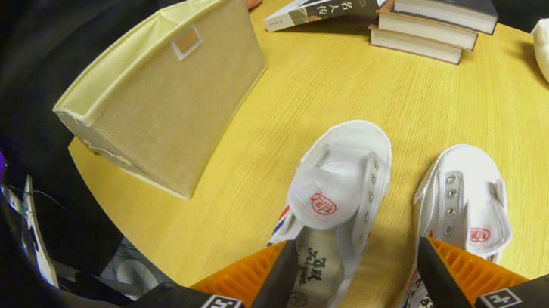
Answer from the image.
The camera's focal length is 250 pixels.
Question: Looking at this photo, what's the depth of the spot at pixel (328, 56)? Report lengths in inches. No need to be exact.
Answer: 15

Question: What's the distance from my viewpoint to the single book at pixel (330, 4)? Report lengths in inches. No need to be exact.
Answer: 14

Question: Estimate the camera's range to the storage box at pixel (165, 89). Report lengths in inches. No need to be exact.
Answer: 9

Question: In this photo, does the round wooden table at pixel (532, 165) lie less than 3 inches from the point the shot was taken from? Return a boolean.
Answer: False

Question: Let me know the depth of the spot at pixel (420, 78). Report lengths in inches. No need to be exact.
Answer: 12

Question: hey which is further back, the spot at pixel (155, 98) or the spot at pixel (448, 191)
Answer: spot at pixel (155, 98)

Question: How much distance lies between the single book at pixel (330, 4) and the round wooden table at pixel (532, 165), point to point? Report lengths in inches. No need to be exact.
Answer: 17

